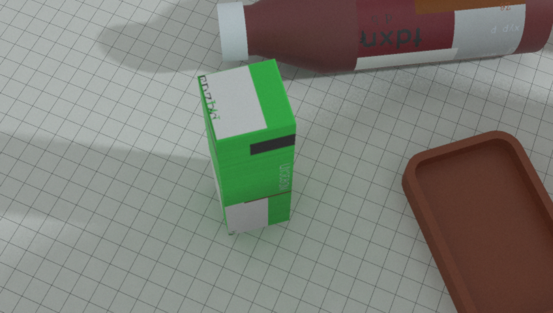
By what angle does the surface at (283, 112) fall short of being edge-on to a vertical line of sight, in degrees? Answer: 90 deg
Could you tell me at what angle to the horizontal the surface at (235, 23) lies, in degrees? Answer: 21 deg
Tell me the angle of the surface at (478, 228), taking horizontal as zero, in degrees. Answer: 0 deg
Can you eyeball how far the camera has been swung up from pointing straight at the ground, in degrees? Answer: 26 deg
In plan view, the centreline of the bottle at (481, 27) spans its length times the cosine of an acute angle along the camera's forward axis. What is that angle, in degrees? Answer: 82 deg
